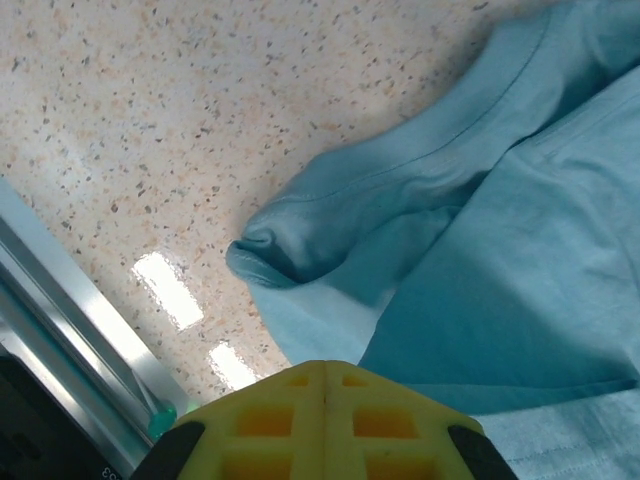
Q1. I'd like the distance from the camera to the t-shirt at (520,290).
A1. 7.2 inches.

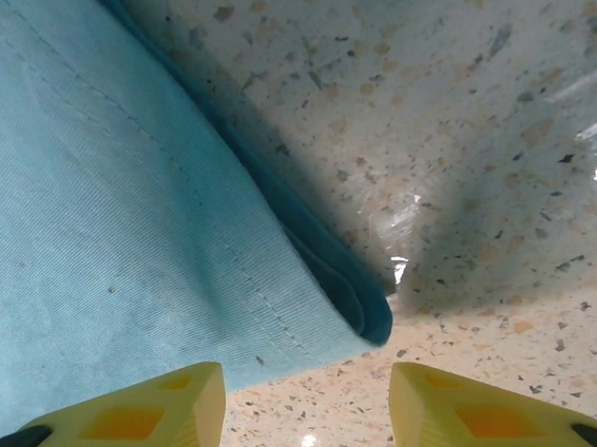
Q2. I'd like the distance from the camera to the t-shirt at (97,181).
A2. 3.7 inches.

